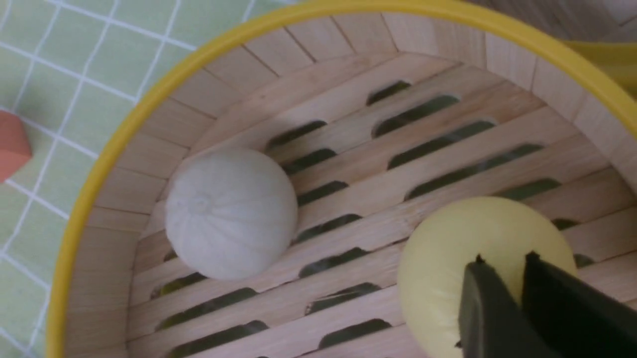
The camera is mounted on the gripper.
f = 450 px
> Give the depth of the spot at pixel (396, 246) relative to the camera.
around 0.168m
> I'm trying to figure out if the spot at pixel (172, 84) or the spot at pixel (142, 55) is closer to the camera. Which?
the spot at pixel (172, 84)
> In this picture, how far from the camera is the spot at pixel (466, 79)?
around 0.170m
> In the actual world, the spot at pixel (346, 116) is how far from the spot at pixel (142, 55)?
around 0.155m
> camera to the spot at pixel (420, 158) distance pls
around 0.172m
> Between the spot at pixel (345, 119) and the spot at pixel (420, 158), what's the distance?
around 0.036m
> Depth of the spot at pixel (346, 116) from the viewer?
around 0.186m
